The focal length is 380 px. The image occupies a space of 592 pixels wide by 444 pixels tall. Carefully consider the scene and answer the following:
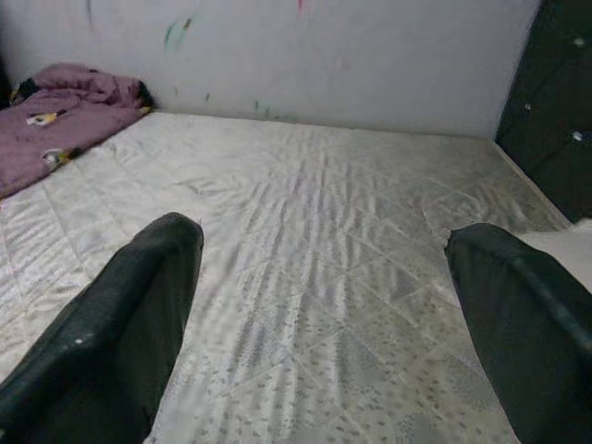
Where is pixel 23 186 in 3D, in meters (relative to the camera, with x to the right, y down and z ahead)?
(-0.656, -0.076, 0.901)

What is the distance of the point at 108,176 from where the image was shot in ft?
3.178

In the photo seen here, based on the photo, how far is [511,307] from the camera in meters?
0.075

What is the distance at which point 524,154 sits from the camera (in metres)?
1.090

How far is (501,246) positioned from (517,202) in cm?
100.2

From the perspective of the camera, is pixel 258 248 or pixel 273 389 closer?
pixel 273 389

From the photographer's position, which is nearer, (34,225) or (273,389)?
(273,389)

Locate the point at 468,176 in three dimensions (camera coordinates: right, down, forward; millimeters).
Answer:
(481, -118, 1059)

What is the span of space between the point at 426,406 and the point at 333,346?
14.2 cm

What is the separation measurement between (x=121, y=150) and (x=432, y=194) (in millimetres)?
887

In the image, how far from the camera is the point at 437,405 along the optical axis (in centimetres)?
48.0

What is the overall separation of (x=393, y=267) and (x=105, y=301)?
683 millimetres

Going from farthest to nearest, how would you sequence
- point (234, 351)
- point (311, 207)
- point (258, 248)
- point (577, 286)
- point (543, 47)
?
point (543, 47)
point (311, 207)
point (258, 248)
point (234, 351)
point (577, 286)

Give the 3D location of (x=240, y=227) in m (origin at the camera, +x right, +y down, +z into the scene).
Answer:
(-0.118, 0.019, 0.790)

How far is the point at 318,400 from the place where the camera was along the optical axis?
0.475m

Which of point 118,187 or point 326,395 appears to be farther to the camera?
point 118,187

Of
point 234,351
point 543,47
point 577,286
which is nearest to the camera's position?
point 577,286

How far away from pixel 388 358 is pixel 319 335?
0.340 feet

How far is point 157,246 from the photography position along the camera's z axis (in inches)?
2.99

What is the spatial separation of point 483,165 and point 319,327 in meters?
0.823

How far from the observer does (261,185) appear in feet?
3.128

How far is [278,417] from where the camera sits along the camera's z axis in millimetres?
452

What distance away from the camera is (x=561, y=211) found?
2.953 ft
